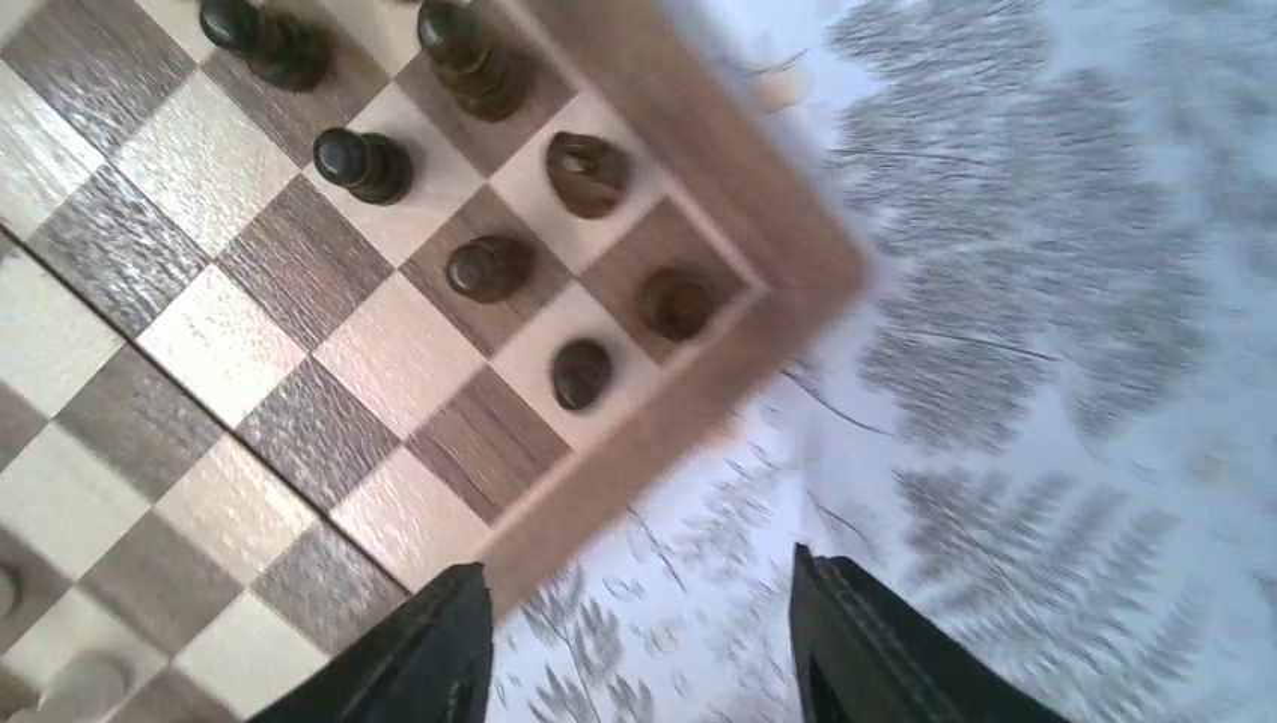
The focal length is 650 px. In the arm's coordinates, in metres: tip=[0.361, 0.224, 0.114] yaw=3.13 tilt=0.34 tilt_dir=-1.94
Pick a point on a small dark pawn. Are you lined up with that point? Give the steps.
Small dark pawn: at (583, 362)
Where the gripper would land: (624, 465)
Gap right in the image ≈ -0.009 m
Gap up in the image ≈ 0.028 m
Image right, in the arm's axes = (cos(yaw), sin(yaw)) = (cos(3.13), sin(3.13)) = (-1.000, 0.012)
Image up, in the arm's axes = (-sin(yaw), cos(yaw)) = (-0.012, -1.000)
Move = gap right × image right + gap up × image up = -0.009 × (-1.000, 0.012) + 0.028 × (-0.012, -1.000) = (0.009, -0.028) m
New position = tip + move = (0.361, 0.224) + (0.009, -0.028) = (0.370, 0.196) m
Length of the move = √(0.009² + (-0.028)²) = 0.029 m
Lined up (within 0.02 m)? 0.029 ≥ 0.02, so no
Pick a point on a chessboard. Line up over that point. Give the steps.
Chessboard: at (289, 437)
Where the gripper would land: (624, 465)
Gap right in the image ≈ -0.083 m
Gap up in the image ≈ 0.010 m
Image right, in the arm's axes = (cos(yaw), sin(yaw)) = (cos(3.13), sin(3.13)) = (-1.000, 0.012)
Image up, in the arm's axes = (-sin(yaw), cos(yaw)) = (-0.012, -1.000)
Move = gap right × image right + gap up × image up = -0.083 × (-1.000, 0.012) + 0.010 × (-0.012, -1.000) = (0.083, -0.011) m
New position = tip + move = (0.361, 0.224) + (0.083, -0.011) = (0.444, 0.213) m
Length of the move = √(0.083² + (-0.011)²) = 0.084 m
Lined up to begin with (within 0.02 m)? 0.084 ≥ 0.02, so no
